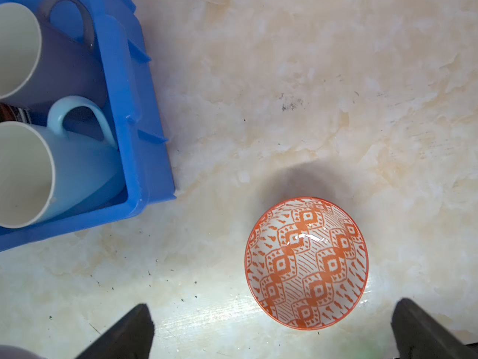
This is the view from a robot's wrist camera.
**Question:** Tell me which way the light-blue mug near (42, 171) should move sideways to be centred in the frame.
**Answer:** right

**Question:** The orange-and-white diamond-patterned bowl near (306, 248) doesn't move. Which direction in the frame, up or down, does the light-blue mug near (42, 171) have to travel to reach it?
**Answer:** down

**Question:** hey, in this photo is the light-blue mug near (42, 171) on the left or right side of the orange-and-white diamond-patterned bowl near (306, 248)?
**Answer:** left

